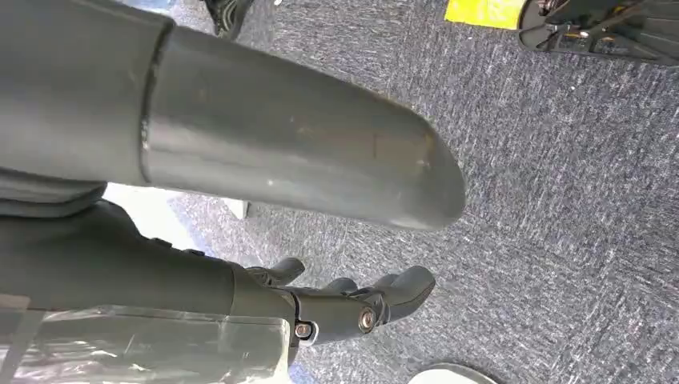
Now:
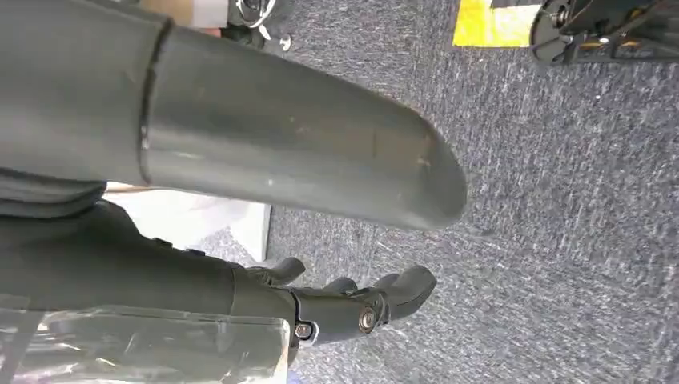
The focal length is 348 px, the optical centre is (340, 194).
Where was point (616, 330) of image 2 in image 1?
[558, 302]
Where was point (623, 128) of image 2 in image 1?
[591, 120]
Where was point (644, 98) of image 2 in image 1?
[613, 93]
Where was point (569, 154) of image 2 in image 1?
[540, 141]
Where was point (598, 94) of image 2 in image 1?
[573, 85]
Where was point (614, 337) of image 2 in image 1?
[555, 308]
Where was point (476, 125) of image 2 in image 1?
[458, 103]
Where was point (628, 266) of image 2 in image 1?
[576, 248]
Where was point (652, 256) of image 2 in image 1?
[597, 240]
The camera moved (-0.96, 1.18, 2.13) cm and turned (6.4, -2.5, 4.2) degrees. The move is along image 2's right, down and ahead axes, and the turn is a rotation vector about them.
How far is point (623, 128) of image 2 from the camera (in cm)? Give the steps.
Same point in image 1: (591, 120)
Lens distortion: small
Without the rotation = (591, 120) rotated by (-6.4, 2.5, -4.2) degrees = (604, 139)
Parallax in x = 604 - 623 = -19 px
Pixels from centre = 604 - 340 = 264 px
Depth = (focal length × move right - pixels from centre × move ahead) / parallax = (348 × (-0.96) - 264 × 2.13) / (-19) = (-334.08 - 562.32) / (-19) = -896.4 / (-19) = 47.2 cm
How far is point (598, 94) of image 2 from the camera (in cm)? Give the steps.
Same point in image 1: (573, 85)
Lens distortion: small
Without the rotation = (573, 85) rotated by (-6.4, 2.5, -4.2) degrees = (581, 107)
Parallax in x = 581 - 598 = -17 px
Pixels from centre = 581 - 340 = 241 px
Depth = (focal length × move right - pixels from centre × move ahead) / parallax = (348 × (-0.96) - 241 × 2.13) / (-17) = (-334.08 - 513.33) / (-17) = -847.41 / (-17) = 49.8 cm
